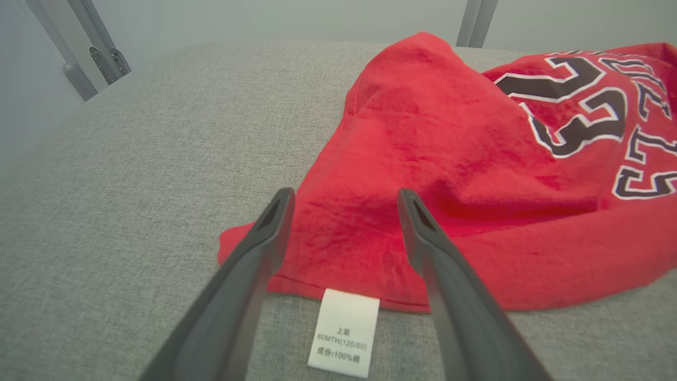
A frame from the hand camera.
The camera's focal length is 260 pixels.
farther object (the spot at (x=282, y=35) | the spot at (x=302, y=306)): the spot at (x=282, y=35)
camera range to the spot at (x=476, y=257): 4.8 inches
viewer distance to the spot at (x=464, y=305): 2.4 inches
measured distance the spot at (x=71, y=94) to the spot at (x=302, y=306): 35.4 inches
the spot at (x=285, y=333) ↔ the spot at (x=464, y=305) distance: 3.5 inches
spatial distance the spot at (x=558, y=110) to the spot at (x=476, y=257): 5.1 inches
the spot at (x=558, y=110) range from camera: 6.8 inches
